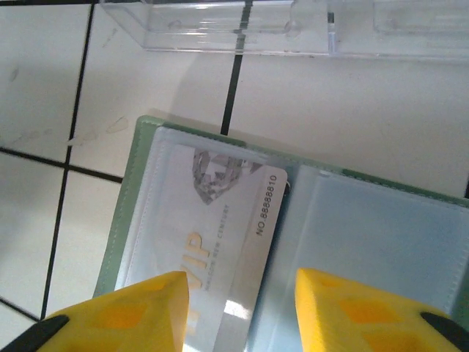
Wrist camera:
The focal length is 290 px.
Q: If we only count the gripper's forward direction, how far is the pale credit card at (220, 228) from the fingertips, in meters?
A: To be level with the pale credit card at (220, 228), the gripper must still advance 0.038 metres.
